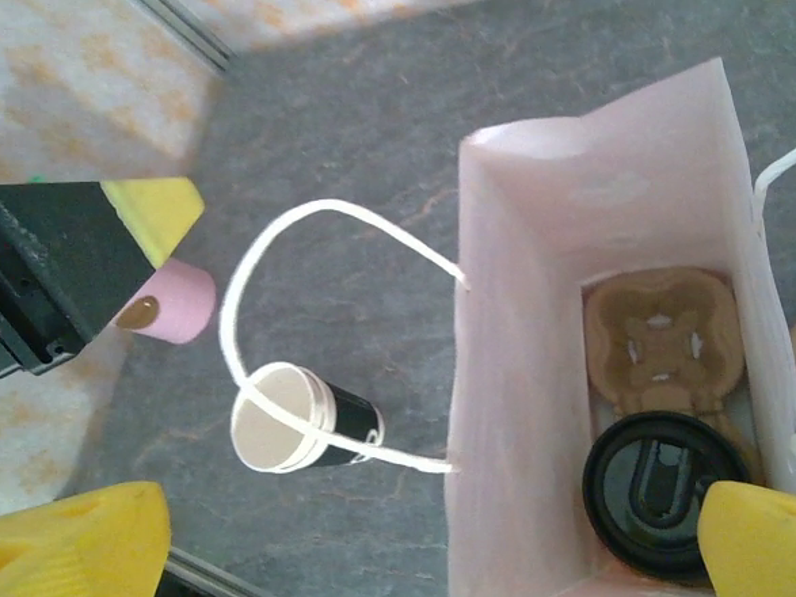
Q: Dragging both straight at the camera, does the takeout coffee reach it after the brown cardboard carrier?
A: No.
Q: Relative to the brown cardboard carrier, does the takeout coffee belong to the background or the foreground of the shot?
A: The foreground.
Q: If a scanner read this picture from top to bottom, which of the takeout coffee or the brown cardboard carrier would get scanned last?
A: The takeout coffee.
